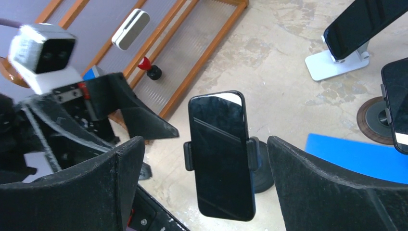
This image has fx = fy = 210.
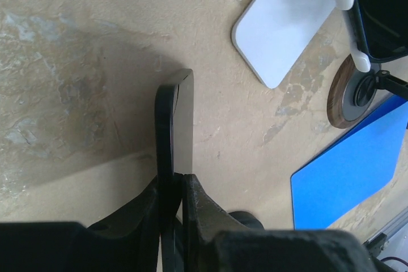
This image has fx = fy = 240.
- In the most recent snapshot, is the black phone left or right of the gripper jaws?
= right
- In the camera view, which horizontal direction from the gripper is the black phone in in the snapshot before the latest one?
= right
